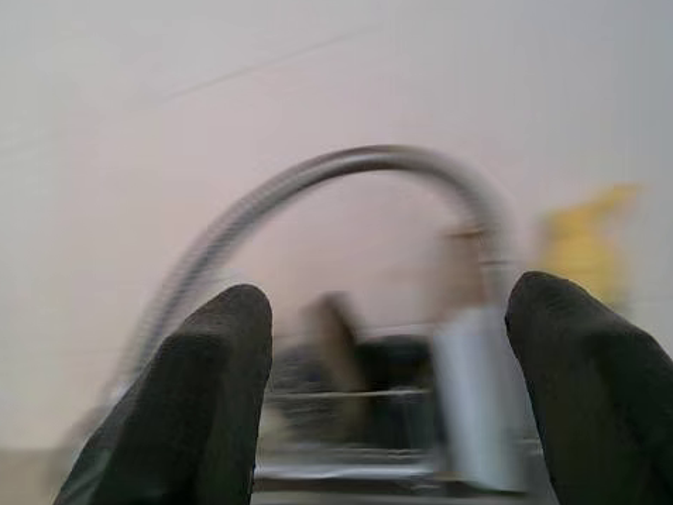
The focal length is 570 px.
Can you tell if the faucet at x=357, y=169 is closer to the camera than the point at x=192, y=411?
no
